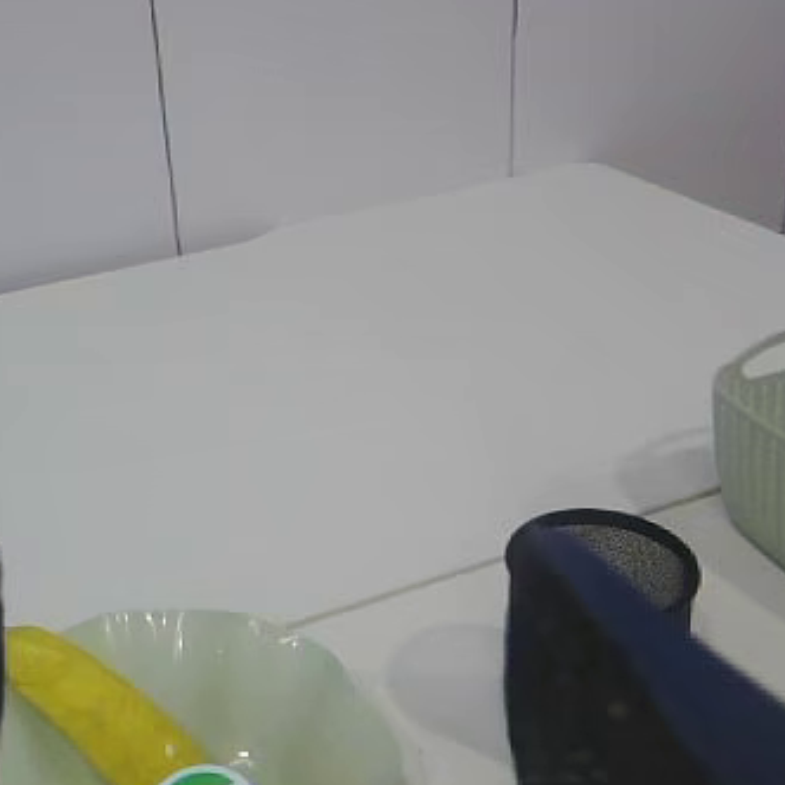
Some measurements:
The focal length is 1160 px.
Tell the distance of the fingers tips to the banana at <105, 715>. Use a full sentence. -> From the end effector fingertips to the banana at <105, 715> it is 44.9 centimetres.
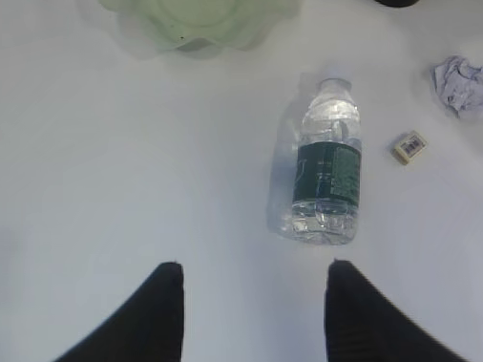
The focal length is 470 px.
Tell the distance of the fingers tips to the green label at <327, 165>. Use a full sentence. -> From the end effector fingertips to the green label at <327, 165> it is 30.3 centimetres.
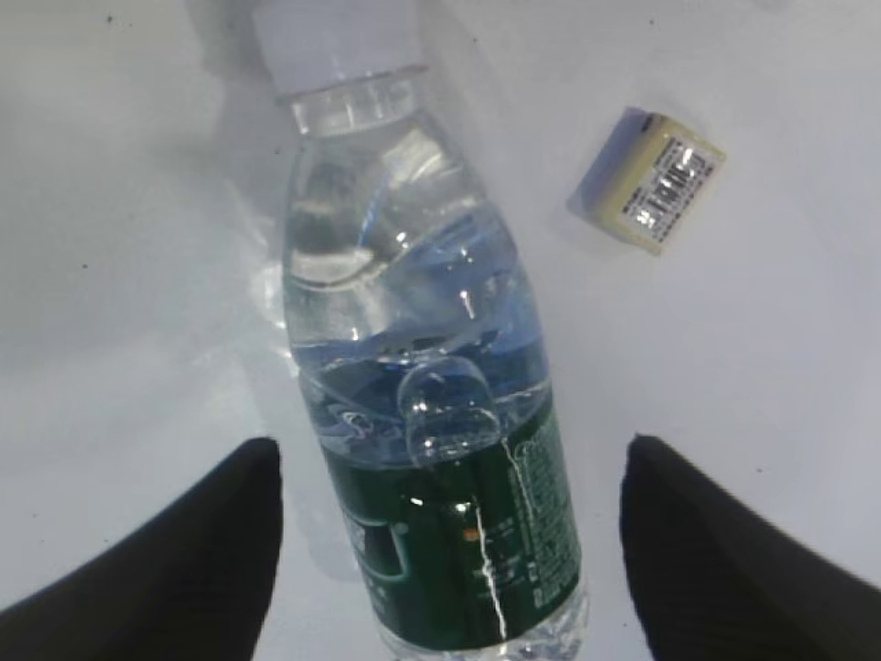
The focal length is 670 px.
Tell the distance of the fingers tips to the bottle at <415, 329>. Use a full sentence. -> From the end effector fingertips to the bottle at <415, 329> it is 3.4 centimetres.
